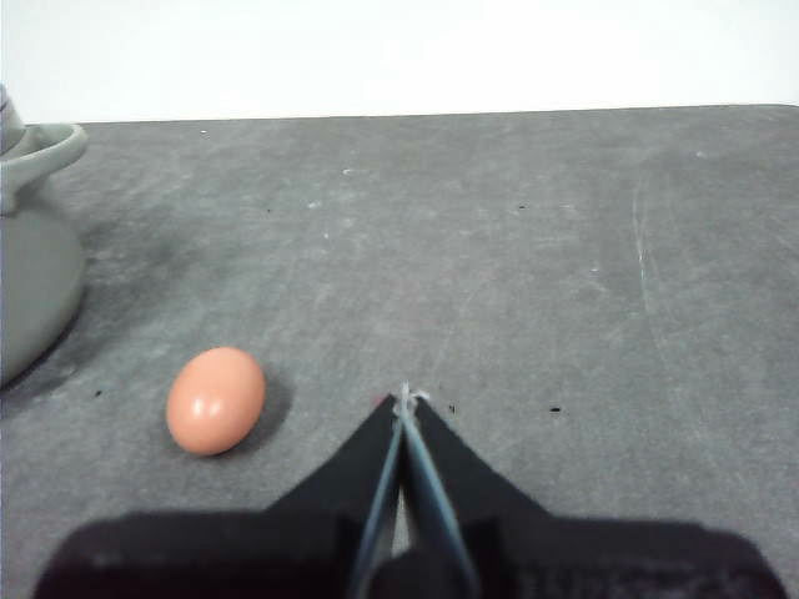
Is the egg more than 70 millimeters wide, edge to edge? (Y/N)
N

Camera distance of the egg, in millimeters? Use a full sentence.
The egg is at a depth of 259 millimeters.

